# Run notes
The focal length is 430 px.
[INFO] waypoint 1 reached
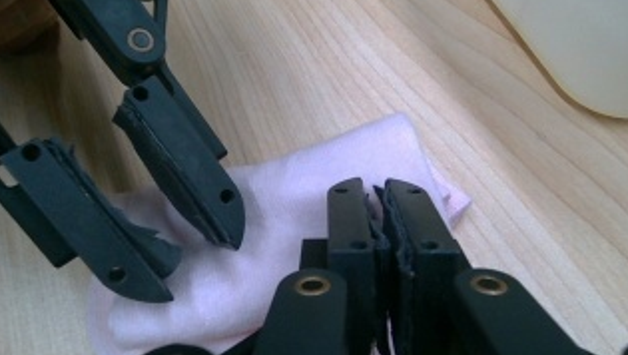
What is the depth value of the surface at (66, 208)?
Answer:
0.085 metres.
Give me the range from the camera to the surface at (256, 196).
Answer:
0.101 metres.
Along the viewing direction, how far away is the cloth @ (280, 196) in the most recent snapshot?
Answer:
0.098 metres.
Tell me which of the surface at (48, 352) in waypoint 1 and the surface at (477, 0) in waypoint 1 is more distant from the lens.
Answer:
The surface at (477, 0) in waypoint 1.
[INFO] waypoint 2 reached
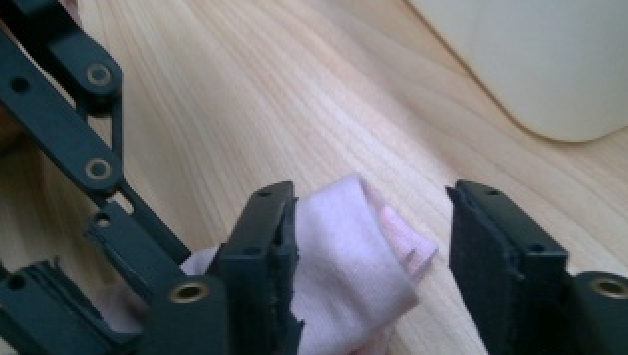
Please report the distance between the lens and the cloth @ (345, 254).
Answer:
0.113 metres.
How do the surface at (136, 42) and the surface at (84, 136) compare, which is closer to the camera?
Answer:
The surface at (84, 136).
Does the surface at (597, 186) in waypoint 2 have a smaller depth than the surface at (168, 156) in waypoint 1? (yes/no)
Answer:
No.
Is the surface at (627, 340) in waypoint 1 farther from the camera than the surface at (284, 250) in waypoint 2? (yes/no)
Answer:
Yes.
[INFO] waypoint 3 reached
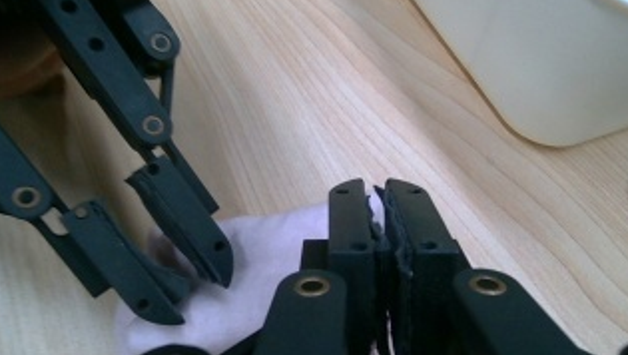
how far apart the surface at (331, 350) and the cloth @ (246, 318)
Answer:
0.081 metres.
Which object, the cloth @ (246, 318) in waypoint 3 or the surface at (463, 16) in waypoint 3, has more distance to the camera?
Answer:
The surface at (463, 16) in waypoint 3.
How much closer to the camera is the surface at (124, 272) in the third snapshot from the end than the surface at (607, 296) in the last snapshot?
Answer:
0.069 metres.
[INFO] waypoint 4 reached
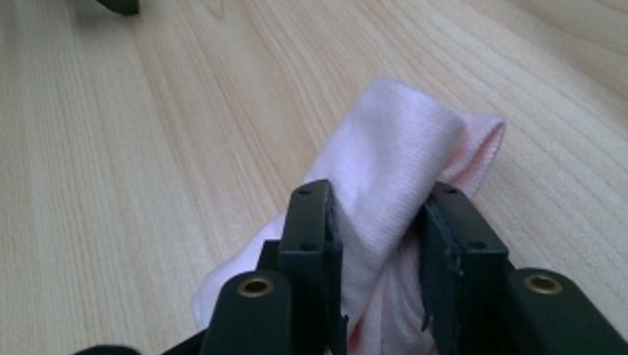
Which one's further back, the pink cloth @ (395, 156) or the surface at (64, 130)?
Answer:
The surface at (64, 130).
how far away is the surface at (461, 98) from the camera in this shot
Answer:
0.145 metres.
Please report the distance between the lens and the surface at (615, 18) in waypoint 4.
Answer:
0.142 metres.
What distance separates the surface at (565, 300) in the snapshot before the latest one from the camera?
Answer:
0.155 metres.
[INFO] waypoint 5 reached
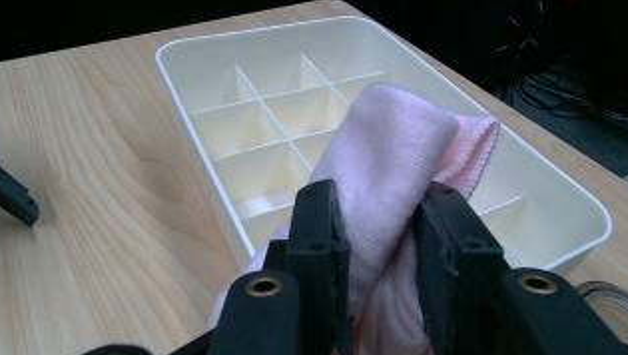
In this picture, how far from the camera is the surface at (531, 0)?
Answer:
1.615 metres.
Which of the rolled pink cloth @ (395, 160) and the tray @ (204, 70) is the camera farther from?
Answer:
The tray.
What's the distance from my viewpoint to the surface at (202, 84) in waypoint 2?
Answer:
0.190 metres.
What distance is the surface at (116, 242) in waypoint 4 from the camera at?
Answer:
0.159 metres.
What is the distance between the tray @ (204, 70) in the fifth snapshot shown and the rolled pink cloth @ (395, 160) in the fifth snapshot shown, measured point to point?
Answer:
0.312 metres.
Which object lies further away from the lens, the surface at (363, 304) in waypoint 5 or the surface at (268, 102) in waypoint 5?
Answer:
The surface at (268, 102) in waypoint 5.
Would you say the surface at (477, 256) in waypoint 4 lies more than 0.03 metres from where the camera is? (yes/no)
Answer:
Yes.
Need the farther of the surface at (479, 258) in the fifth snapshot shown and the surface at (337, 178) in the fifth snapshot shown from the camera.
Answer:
The surface at (337, 178) in the fifth snapshot shown.
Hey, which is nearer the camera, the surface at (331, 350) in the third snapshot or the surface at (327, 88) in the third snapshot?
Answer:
The surface at (331, 350) in the third snapshot.
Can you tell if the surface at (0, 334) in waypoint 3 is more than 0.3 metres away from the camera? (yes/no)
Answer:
No.
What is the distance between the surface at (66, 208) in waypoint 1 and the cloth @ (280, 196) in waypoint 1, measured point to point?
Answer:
0.042 metres.
